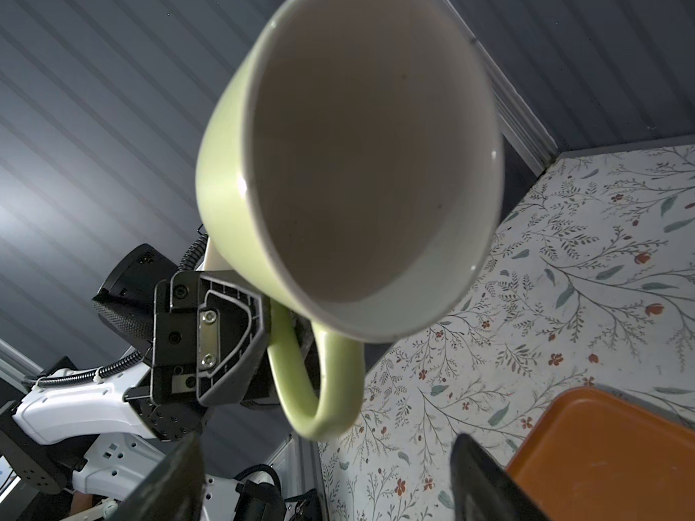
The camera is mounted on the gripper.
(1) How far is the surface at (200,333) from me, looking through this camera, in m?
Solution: The surface at (200,333) lies at roughly 0.175 m from the camera.
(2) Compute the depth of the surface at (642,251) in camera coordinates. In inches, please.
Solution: The camera sees the surface at (642,251) at a depth of 16.8 in.
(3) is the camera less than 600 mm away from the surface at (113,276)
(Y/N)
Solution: Y
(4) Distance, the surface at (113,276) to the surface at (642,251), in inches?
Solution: The segment joining the surface at (113,276) and the surface at (642,251) has a length of 21.7 in.
